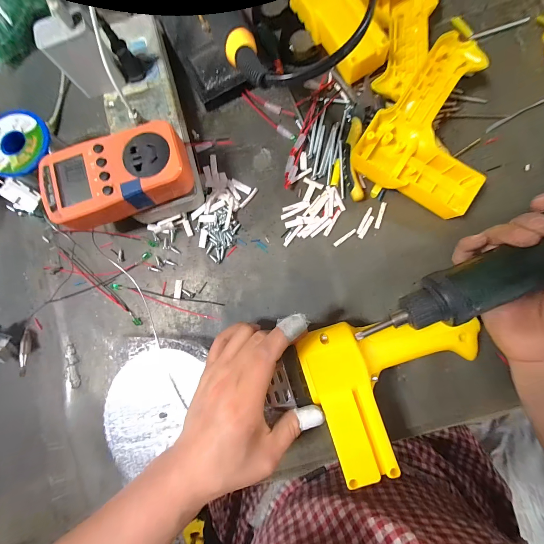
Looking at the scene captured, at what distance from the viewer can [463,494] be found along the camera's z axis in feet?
0.962

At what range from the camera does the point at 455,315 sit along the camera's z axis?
0.619ft

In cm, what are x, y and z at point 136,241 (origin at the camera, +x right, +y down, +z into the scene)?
(-14.9, -3.3, 28.8)

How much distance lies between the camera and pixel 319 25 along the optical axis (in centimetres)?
26.6

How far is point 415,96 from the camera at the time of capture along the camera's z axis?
25.6cm

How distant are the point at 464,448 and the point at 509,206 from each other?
0.291m

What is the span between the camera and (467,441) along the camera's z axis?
1.084ft

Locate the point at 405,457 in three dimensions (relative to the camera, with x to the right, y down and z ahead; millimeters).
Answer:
(152, 212, 301)

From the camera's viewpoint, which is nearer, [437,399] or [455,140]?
[437,399]

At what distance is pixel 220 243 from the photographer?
0.279 m

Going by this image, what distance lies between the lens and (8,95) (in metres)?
0.324

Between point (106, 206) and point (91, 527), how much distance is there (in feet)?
0.789

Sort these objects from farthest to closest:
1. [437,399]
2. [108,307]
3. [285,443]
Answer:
[108,307] → [437,399] → [285,443]

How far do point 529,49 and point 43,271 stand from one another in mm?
582

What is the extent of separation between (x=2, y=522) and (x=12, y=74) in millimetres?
504

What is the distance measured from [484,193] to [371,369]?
0.705ft

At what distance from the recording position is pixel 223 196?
11.07 inches

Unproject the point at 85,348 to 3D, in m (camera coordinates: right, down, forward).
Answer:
(-0.196, 0.080, 0.278)

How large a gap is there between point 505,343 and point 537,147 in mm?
211

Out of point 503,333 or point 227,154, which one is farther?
point 227,154

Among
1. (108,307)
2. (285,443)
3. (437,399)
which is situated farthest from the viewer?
(108,307)

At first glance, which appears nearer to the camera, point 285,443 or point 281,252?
point 285,443

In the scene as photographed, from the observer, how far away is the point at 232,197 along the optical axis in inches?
11.05
